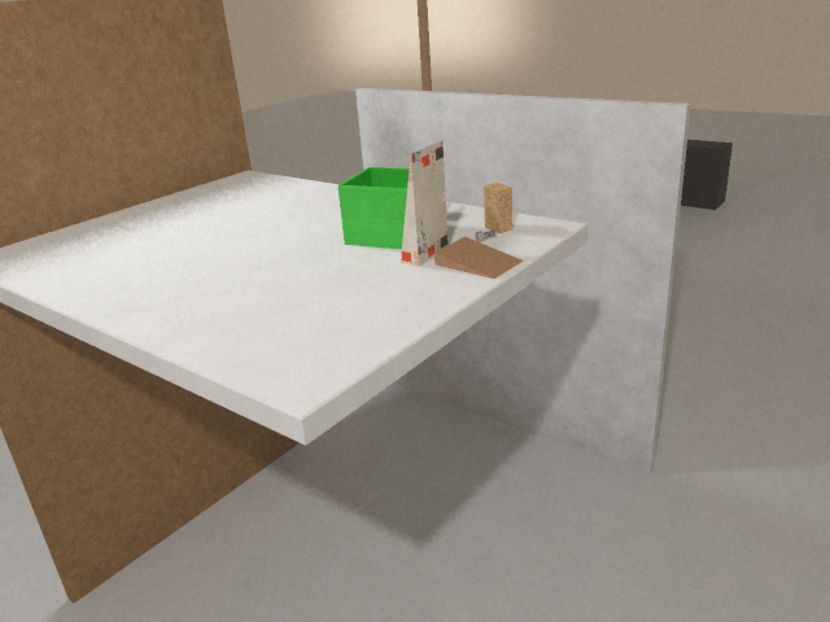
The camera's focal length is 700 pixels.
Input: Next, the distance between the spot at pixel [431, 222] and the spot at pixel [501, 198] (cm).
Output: 12.2 cm
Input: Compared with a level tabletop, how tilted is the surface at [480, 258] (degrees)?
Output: 11 degrees
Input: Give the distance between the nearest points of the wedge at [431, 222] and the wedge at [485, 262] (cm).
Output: 1.5 cm
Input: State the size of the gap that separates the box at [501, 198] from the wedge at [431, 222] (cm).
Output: 8.4 cm
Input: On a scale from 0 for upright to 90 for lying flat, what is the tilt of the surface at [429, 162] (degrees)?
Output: 0 degrees
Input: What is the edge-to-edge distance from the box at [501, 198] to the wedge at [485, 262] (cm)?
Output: 6.7 cm
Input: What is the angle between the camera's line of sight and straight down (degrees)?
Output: 64 degrees
